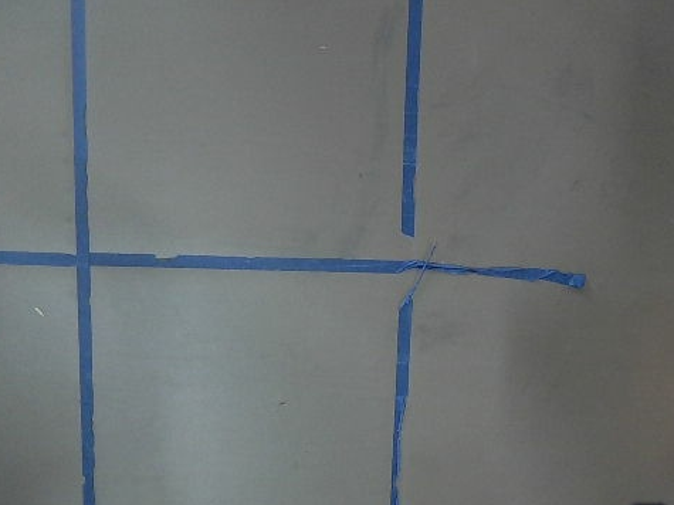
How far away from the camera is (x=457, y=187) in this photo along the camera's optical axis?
488 mm

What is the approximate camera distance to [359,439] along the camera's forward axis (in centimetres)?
50.8

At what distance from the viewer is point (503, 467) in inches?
19.87

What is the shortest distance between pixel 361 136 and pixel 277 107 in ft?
0.212

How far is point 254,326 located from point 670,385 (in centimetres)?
32.4

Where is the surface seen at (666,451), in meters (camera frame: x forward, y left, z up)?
(0.498, -0.258, -0.156)

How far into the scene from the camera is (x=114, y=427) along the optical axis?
1.693 feet

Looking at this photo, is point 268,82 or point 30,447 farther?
point 30,447

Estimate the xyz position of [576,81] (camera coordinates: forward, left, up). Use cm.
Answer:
(47.8, -17.5, 12.5)

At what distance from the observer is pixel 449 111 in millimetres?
484

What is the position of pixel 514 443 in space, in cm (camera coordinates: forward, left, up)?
(50.3, -13.9, -14.9)

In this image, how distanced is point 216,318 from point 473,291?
7.72 inches

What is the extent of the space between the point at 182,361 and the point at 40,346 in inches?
4.28

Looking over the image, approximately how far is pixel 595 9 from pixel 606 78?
5.0 centimetres

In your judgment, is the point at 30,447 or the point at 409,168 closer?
the point at 409,168

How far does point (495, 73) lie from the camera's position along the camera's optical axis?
0.480 m

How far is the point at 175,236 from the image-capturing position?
501 mm

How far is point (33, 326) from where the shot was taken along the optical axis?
1.680 ft

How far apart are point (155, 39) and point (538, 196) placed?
0.302 m

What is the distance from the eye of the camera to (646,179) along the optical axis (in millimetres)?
482
